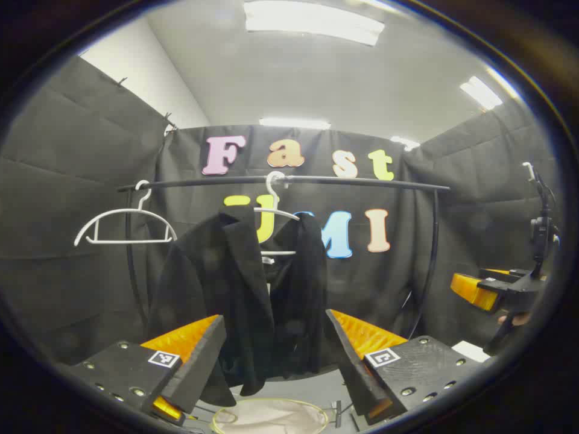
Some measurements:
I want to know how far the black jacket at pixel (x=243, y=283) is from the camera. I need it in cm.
31.7 cm.

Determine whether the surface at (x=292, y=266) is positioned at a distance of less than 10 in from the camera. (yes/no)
no

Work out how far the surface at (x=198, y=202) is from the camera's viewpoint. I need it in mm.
Depth: 1182 mm.

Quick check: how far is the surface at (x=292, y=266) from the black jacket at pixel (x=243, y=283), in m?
Estimated: 0.141 m.

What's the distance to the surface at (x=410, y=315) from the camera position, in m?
Depth: 0.788 m.

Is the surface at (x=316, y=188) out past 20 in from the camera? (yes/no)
yes

